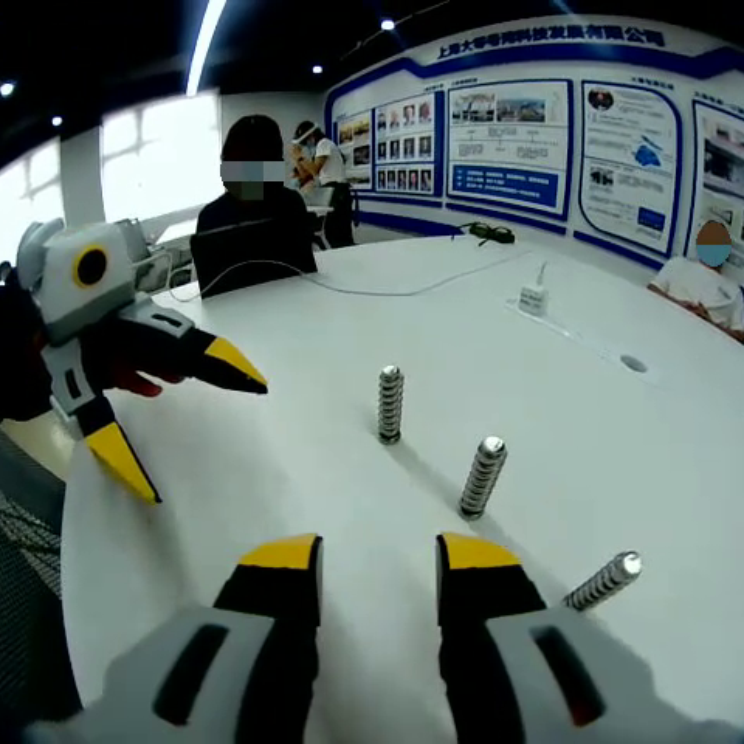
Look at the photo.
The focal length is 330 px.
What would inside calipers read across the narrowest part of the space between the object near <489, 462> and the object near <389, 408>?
Around 2.6 in
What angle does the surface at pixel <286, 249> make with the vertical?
Around 9°
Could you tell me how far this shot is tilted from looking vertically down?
Around 57°
